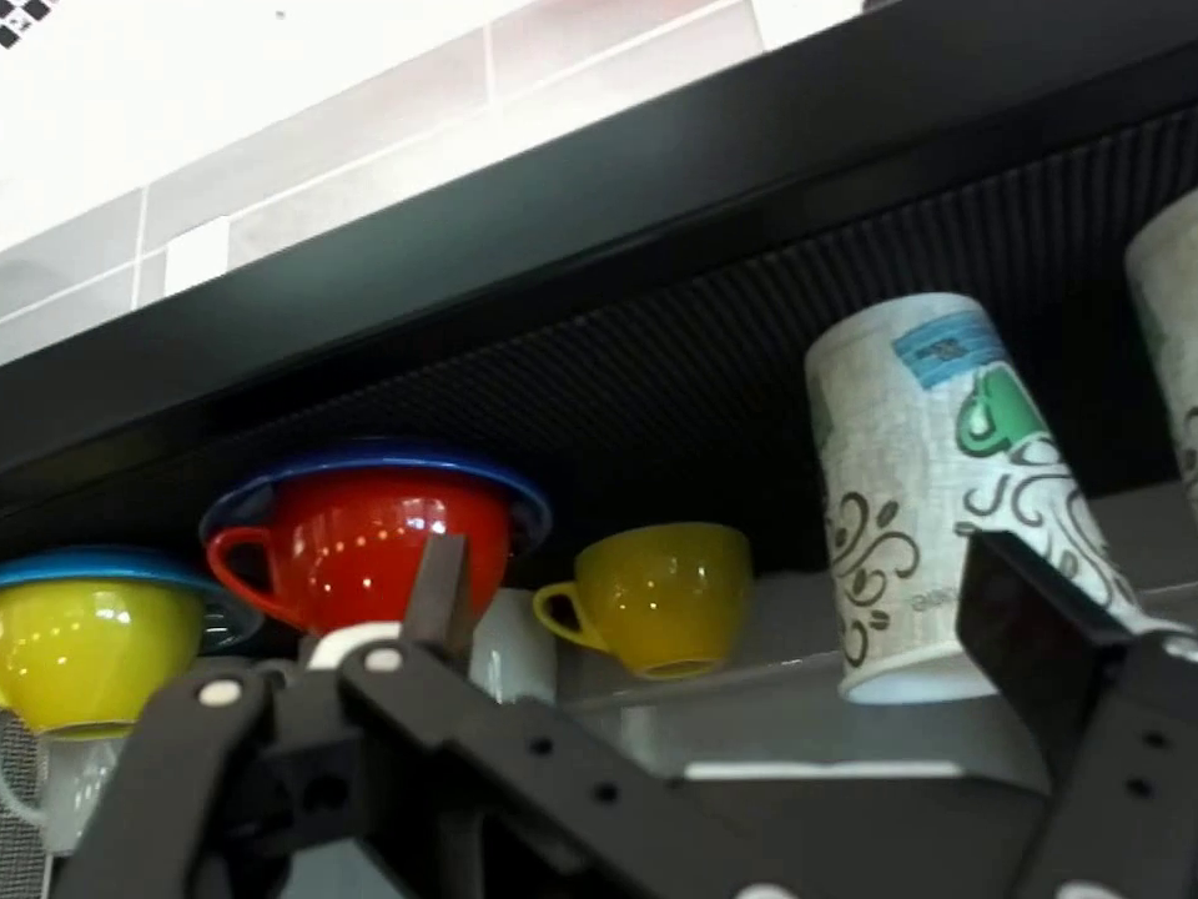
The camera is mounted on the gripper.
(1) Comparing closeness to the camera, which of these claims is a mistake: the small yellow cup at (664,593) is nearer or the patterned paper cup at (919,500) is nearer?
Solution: The small yellow cup is nearer.
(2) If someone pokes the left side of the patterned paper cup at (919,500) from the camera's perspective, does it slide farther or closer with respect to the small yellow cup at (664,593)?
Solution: Farther.
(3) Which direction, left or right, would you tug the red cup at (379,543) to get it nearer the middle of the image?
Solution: Right.
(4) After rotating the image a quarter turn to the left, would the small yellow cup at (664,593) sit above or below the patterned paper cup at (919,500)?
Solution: Below.
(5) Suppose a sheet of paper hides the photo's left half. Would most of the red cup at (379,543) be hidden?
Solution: Yes.
